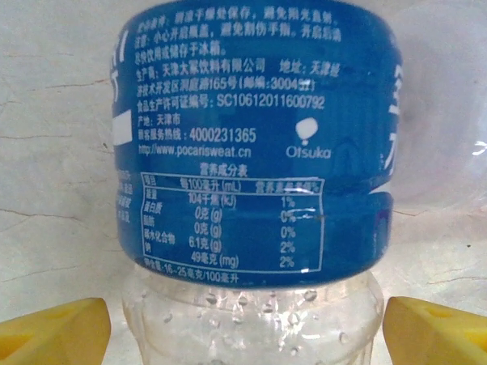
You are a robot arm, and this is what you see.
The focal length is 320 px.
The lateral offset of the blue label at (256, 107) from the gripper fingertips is 0.1 centimetres right.
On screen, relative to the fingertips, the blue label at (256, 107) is higher.
